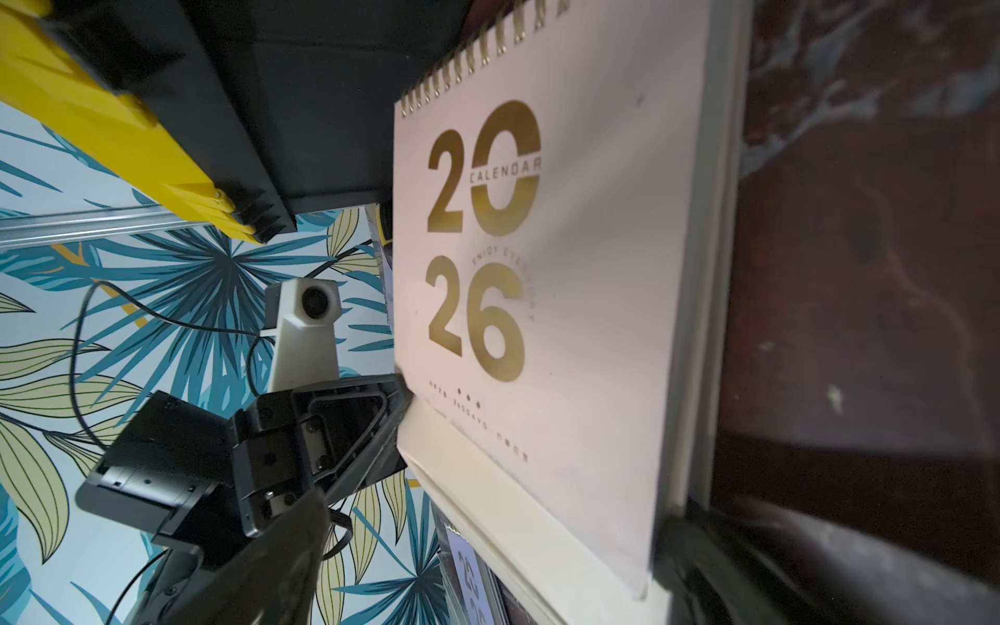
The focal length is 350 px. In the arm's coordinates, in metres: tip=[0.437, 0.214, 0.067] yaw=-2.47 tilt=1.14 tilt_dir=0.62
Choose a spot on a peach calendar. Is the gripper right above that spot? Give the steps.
Peach calendar: at (594, 270)
Where the gripper would land: (574, 473)
Error right in the picture: about -0.008 m (as if seen from straight overhead; perspective puts the point's pixel right of the landing spot)
Error up in the picture: about 0.055 m
Picture right, in the arm's axes = (cos(yaw), sin(yaw)) = (cos(-2.47), sin(-2.47)) = (-0.783, -0.622)
Picture up, in the arm's axes = (-sin(yaw), cos(yaw)) = (0.622, -0.783)
Move = error right * picture right + error up * picture up = -0.008 * (-0.783, -0.622) + 0.055 * (0.622, -0.783) = (0.040, -0.038) m
Goal = tip + move = (0.437, 0.214) + (0.040, -0.038) = (0.477, 0.176) m
Distance to move = sqrt(0.040^2 + (-0.038)^2) = 0.055 m
Lined up (within 0.02 m)? 0.055 >= 0.02, so no
